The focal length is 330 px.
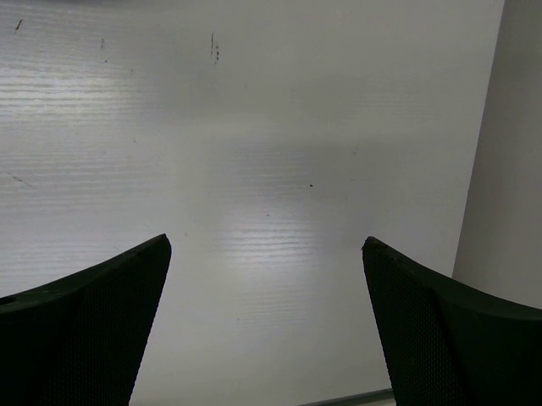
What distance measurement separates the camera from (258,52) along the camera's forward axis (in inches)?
9.25

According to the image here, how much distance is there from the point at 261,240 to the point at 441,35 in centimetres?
22.0

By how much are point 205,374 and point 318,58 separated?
0.949 feet

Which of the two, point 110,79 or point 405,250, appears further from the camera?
point 405,250

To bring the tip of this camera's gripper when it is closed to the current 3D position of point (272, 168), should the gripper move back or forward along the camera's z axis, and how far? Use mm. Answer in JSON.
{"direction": "forward", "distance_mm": 113}

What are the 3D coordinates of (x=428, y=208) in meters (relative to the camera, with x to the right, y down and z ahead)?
(0.138, 0.007, 0.306)

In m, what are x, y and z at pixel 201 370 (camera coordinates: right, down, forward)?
(-0.071, 0.155, 0.302)

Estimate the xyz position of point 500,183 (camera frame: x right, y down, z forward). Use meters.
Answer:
(0.206, -0.016, 0.305)

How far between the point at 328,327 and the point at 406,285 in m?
0.244

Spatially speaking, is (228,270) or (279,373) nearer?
(228,270)

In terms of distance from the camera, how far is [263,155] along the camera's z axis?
0.257 m

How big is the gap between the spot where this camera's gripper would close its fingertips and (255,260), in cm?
13.8

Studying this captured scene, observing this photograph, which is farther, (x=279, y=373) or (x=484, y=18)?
(x=279, y=373)

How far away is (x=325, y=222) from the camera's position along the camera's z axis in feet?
0.940

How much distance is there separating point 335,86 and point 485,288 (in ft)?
0.829

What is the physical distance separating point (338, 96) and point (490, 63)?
5.46 inches

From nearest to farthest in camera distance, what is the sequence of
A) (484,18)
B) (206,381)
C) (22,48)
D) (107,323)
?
1. (107,323)
2. (22,48)
3. (484,18)
4. (206,381)

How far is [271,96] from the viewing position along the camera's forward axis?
246 mm

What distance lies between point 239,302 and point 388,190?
0.163 metres

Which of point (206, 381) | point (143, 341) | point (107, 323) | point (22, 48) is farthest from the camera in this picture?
point (206, 381)

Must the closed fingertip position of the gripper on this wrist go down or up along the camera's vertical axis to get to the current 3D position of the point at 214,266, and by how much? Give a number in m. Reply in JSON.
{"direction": "down", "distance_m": 0.036}

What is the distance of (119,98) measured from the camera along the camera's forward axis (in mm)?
224

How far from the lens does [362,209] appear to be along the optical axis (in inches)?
11.45

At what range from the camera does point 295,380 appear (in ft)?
1.087

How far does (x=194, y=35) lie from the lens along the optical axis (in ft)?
0.731

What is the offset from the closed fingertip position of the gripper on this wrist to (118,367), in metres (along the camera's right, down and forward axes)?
(-0.044, 0.033, -0.047)

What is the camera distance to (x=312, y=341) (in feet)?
1.054
